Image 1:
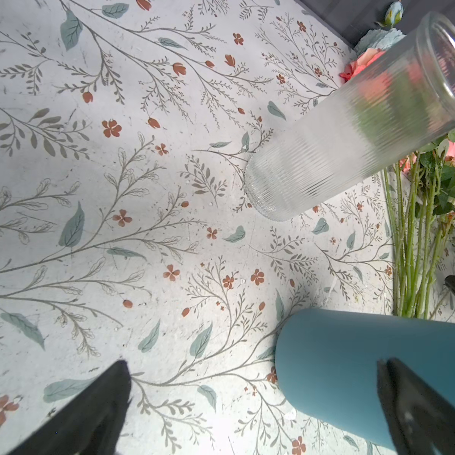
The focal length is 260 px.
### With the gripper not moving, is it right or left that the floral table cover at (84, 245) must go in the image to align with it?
right

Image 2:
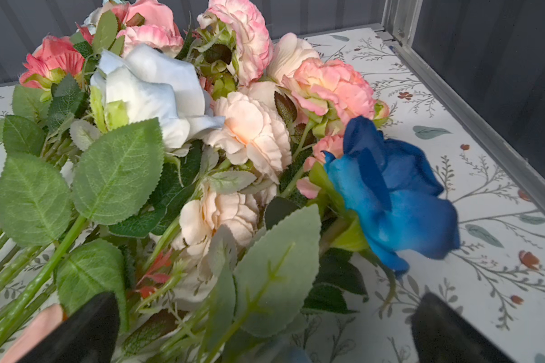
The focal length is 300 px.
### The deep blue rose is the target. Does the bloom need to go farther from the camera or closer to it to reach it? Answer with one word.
closer

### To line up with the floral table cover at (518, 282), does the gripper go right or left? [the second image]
right

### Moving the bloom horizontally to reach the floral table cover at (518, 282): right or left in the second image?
right

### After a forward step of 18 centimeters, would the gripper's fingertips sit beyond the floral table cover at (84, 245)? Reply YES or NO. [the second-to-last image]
YES

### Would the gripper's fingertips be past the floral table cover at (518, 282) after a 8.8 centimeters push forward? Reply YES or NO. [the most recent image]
YES

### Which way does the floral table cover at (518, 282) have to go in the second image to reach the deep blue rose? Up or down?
up

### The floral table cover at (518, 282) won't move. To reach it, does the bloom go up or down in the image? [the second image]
down

